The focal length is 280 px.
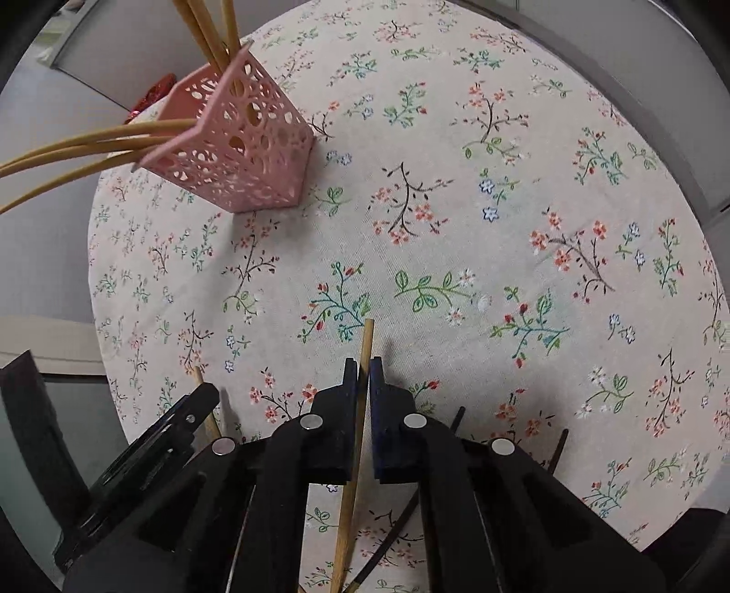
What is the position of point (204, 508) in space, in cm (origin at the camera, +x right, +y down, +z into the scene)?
(-3.9, 5.0, 4.5)

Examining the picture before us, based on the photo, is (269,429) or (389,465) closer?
(389,465)

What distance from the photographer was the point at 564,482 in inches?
4.13

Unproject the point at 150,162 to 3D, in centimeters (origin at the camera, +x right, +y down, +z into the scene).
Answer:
(-12.4, -7.8, 11.1)

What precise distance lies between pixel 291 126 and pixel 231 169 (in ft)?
0.195

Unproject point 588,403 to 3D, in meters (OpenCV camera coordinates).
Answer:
(0.122, 0.057, 0.110)

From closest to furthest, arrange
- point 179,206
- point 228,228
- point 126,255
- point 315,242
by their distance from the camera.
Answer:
point 315,242 < point 228,228 < point 179,206 < point 126,255

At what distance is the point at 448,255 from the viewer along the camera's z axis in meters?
0.150

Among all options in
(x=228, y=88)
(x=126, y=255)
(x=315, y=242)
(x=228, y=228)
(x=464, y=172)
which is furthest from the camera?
(x=126, y=255)

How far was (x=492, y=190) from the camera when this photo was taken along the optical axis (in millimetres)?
145

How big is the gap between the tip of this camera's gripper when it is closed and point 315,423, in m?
0.052

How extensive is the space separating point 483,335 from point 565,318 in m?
0.048

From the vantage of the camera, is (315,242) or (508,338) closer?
(508,338)

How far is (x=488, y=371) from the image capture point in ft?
0.438

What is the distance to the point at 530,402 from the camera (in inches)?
4.83

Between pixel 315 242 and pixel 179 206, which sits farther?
pixel 179 206

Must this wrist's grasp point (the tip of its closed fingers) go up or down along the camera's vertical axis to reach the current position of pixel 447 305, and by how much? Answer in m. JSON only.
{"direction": "up", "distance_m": 0.033}

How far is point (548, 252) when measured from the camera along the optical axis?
0.427 ft

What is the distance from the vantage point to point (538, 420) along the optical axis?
0.119 m

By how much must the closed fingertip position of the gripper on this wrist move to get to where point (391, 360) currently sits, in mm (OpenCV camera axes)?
(13, -2, 23)

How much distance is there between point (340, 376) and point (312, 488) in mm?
83

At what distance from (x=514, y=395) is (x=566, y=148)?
0.520ft

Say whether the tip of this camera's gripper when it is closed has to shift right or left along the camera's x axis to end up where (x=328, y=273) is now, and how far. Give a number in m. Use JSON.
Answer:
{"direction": "left", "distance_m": 0.024}

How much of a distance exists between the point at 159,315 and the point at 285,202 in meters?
0.179

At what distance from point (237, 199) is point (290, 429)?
0.550ft

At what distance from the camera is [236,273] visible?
7.81 inches

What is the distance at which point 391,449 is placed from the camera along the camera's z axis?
0.074 m
